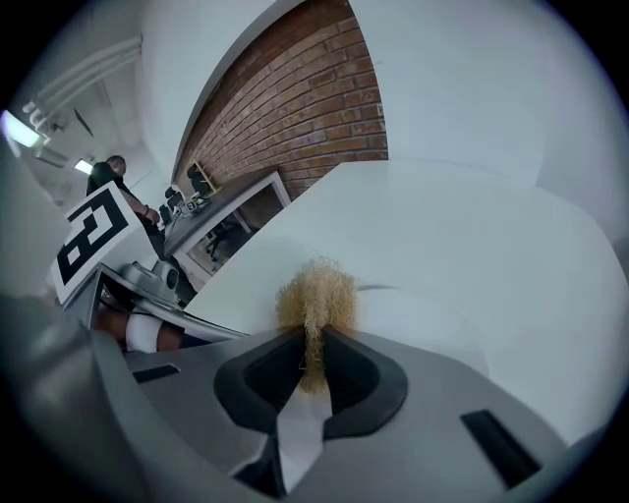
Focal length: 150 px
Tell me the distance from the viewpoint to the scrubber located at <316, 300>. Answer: about 0.106m
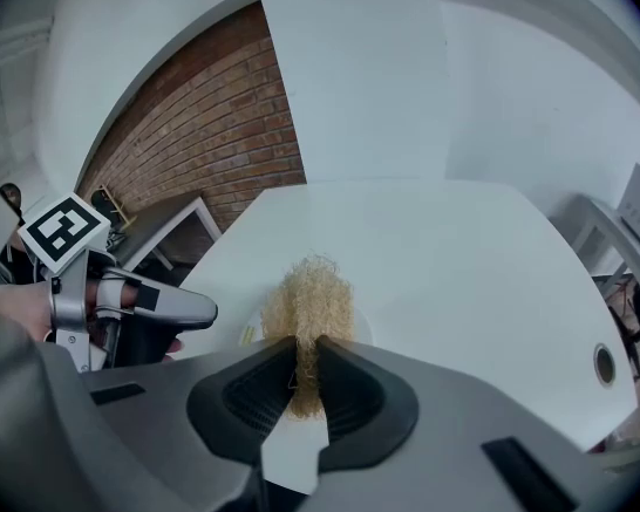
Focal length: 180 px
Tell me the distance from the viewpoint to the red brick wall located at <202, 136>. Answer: about 0.621m
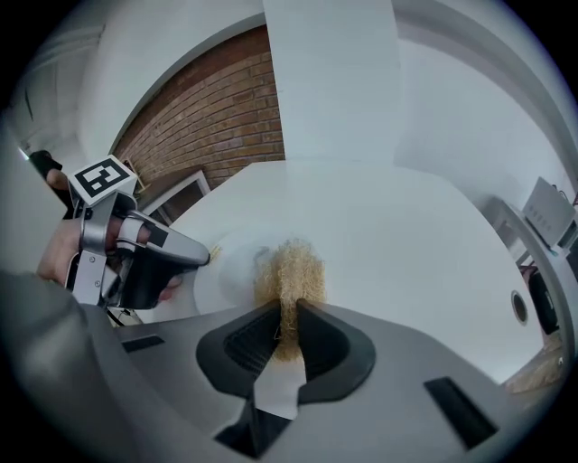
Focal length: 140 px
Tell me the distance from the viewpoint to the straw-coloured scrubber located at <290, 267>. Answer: about 0.109m
